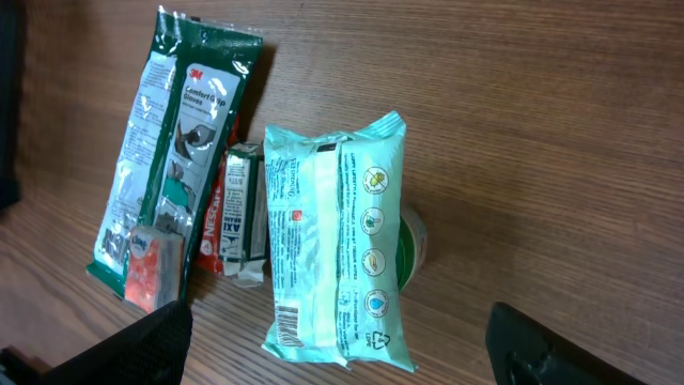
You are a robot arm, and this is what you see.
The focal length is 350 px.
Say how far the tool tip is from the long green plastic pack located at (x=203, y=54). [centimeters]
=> 31 cm
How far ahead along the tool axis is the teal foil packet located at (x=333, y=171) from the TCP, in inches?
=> 3 in
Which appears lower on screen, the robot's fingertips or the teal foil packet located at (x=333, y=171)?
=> the robot's fingertips
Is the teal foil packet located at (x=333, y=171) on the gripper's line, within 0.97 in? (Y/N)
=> Y
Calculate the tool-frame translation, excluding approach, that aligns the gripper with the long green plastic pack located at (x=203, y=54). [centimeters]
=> left 13 cm / up 5 cm
